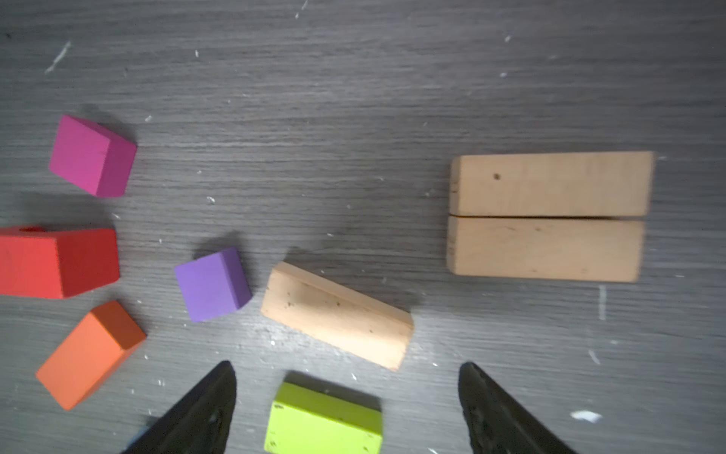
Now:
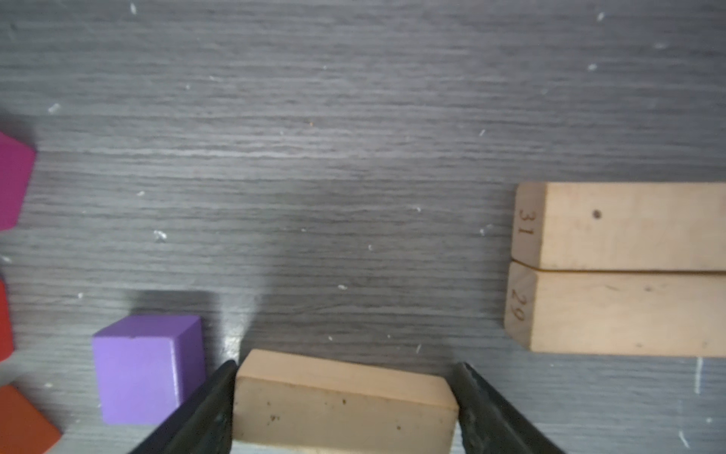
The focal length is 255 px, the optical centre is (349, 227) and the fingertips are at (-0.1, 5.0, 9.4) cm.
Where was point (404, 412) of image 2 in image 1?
[376, 320]
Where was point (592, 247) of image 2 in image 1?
[494, 200]
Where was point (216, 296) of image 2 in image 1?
[246, 241]
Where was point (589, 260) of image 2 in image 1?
[493, 209]
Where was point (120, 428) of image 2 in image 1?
[183, 333]
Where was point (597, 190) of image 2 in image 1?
[496, 160]
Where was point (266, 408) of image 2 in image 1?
[286, 296]
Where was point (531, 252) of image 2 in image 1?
[455, 205]
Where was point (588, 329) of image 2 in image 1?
[495, 258]
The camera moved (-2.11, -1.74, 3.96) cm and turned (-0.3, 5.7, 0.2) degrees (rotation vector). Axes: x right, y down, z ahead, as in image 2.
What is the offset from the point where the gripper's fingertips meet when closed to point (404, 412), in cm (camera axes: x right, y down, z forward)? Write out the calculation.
Match in image 1: (376, 320)
Lens distortion: small
With the camera's turn undone = (376, 320) rotated by (0.3, -5.7, -0.2) degrees = (351, 318)
Parallax in y = 318 − 412 = -94 px
Pixels from centre = 318 − 227 = 91 px
Depth = (focal length × move down − pixels from centre × move ahead) ÷ parallax = (255 × (-1.74) − 91 × 3.96) ÷ (-94) = (-443.7 − 360.36) ÷ (-94) = -804.06 ÷ (-94) = 8.6 cm
Right of the camera ≈ 1.9 cm
Down from the camera ≈ 5.8 cm
Offset = (right, down, depth) − fingertips = (1.9, 5.8, 8.6) − (-0.1, 5.0, 9.4) = (2.0, 0.8, -0.8) cm
Is that point where the fingertips would close? yes
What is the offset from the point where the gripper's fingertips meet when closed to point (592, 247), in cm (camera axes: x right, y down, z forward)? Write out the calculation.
Match in image 1: (494, 200)
Lens distortion: small
With the camera's turn undone = (494, 200) rotated by (0.3, -5.7, -0.2) degrees = (462, 200)
Parallax in x = 462 − 592 = -130 px
Pixels from centre = 462 − 349 = 113 px
Depth = (focal length × move right − pixels from centre × move ahead) ÷ parallax = (255 × (-2.11) − 113 × 3.96) ÷ (-130) = (-538.05 − 447.48) ÷ (-130) = -985.53 ÷ (-130) = 7.6 cm
Right of the camera = (x − centre x) × depth ÷ focal length = (592 − 349) × 7.6 ÷ 255 = 7.2 cm
Down from the camera = (y − centre y) × depth ÷ focal length = (247 − 227) × 7.6 ÷ 255 = 0.6 cm
Offset = (right, down, depth) − fingertips = (7.2, 0.6, 7.6) − (-0.1, 5.0, 9.4) = (7.3, -4.4, -1.8) cm
Is that point where the fingertips would close? no
